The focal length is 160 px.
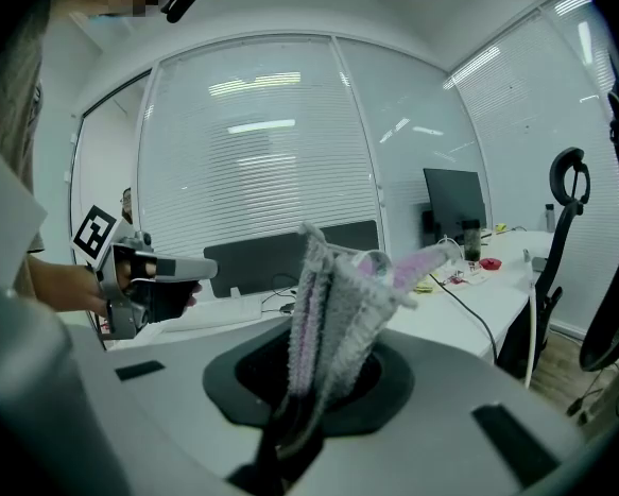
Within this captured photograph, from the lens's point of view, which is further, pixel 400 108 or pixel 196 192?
pixel 400 108

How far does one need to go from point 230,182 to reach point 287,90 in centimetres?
60.4

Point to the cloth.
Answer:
(333, 288)

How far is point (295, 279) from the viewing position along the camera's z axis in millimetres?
724

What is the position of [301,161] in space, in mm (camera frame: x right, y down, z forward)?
(-41, -411, 705)

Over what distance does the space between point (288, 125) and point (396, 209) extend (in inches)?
28.37

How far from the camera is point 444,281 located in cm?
48.2

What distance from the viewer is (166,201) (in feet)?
2.033

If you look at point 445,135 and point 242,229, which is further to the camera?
point 445,135

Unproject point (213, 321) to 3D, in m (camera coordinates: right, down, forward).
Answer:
(-0.330, 0.258, 0.489)

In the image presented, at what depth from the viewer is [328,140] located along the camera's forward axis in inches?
28.06

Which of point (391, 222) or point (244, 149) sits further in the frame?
point (391, 222)

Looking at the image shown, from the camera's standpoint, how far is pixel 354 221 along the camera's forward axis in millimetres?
774

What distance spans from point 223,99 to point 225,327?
108.3 centimetres

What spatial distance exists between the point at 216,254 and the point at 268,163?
0.483 metres

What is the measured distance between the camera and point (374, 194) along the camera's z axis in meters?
0.776

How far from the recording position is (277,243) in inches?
27.25

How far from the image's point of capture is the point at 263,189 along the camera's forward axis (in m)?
0.694
